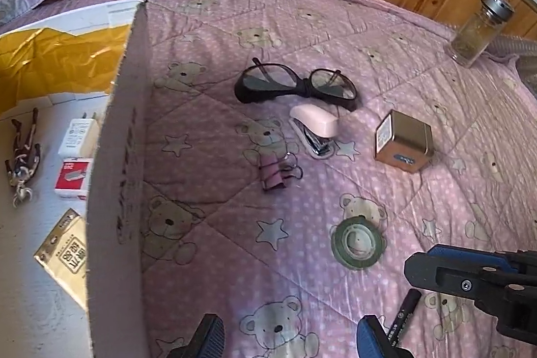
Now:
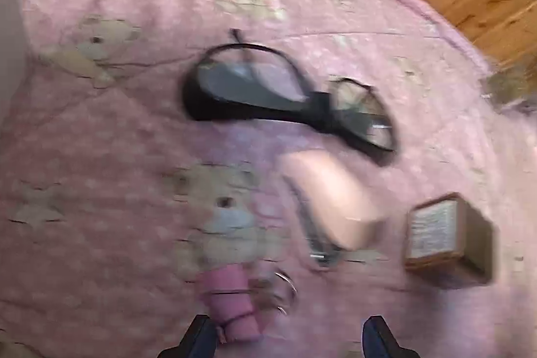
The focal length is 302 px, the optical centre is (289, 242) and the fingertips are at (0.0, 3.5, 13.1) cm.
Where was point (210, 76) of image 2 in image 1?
[247, 82]
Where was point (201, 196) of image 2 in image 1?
[255, 132]
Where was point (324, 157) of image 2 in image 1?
[310, 106]
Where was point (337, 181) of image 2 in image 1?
[313, 111]
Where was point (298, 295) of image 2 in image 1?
[308, 168]
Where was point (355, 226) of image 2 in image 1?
[323, 126]
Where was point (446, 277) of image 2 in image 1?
[398, 157]
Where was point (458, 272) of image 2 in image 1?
[401, 149]
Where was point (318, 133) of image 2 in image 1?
[307, 98]
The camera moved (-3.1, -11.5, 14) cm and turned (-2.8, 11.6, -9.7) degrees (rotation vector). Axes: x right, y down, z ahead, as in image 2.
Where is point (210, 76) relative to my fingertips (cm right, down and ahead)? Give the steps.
Same point in image 1: (247, 82)
Lens distortion: too large to triangulate
Depth by eye ≈ 14.2 cm
Right of the camera ≈ -4.3 cm
Down from the camera ≈ -9.0 cm
From the fingertips = (right, down, depth) − fingertips = (-4.3, -9.0, 14.2) − (0.0, 3.5, 13.1) = (-4.3, -12.5, 1.1) cm
Between the fingers? no
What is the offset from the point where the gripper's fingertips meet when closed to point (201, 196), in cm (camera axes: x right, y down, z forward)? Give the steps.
Same point in image 1: (255, 132)
Lens distortion: too large to triangulate
Depth by eye ≈ 13.7 cm
Right of the camera ≈ -4.2 cm
Down from the camera ≈ -2.2 cm
From the fingertips = (right, down, depth) − fingertips = (-4.2, -2.2, 13.7) − (0.0, 3.5, 13.1) = (-4.2, -5.7, 0.6) cm
Between the fingers? no
